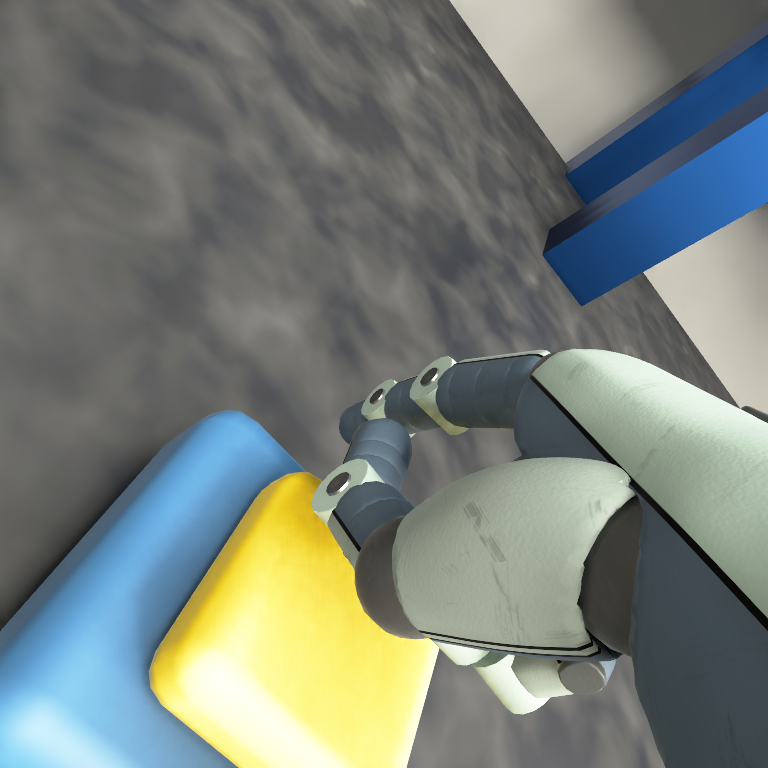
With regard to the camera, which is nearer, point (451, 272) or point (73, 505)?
point (73, 505)

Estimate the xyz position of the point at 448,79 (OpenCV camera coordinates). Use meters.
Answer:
(0.058, -0.275, 0.615)

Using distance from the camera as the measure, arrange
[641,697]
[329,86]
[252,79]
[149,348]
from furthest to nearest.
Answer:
[329,86] > [252,79] > [149,348] > [641,697]

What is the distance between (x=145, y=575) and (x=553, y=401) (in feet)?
0.30

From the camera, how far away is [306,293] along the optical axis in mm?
324

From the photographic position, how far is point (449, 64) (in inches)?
25.03

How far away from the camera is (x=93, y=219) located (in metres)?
0.25

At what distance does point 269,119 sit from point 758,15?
0.67 m

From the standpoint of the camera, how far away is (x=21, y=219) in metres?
0.23

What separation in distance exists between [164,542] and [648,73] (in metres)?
0.86

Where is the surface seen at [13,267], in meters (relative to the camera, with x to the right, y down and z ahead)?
(-0.119, -0.037, 0.218)

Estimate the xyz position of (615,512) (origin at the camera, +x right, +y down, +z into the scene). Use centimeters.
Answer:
(2.7, 1.5, 8.0)

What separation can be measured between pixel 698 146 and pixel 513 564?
54.3 cm

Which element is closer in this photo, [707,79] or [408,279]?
[408,279]

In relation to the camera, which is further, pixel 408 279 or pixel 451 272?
pixel 451 272

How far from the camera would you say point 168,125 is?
30.4 cm

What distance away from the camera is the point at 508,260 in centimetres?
52.9

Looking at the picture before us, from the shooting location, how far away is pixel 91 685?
0.409ft

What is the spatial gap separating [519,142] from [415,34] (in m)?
0.15

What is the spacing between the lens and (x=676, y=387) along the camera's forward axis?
0.10m

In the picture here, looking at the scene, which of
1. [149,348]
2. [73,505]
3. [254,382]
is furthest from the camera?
[254,382]

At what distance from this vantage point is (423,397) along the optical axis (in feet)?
0.50

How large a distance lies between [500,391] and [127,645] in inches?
3.45
